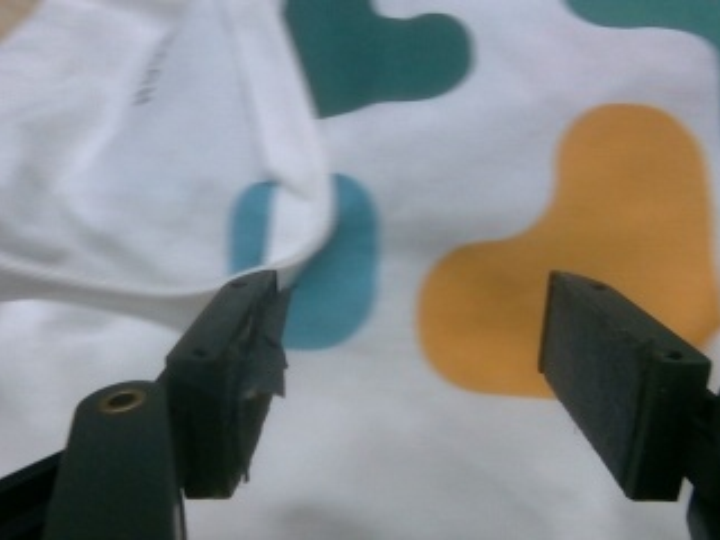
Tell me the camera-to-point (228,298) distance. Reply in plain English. I'd estimate 8.7 cm.
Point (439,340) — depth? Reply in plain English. Roughly 18.7 cm.
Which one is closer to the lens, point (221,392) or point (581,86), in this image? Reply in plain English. It's point (221,392).
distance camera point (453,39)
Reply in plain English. The depth is 24.2 cm.
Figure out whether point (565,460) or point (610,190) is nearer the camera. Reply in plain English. The closer one is point (565,460).
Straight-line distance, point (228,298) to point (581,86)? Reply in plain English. Somewhere around 22.3 cm.
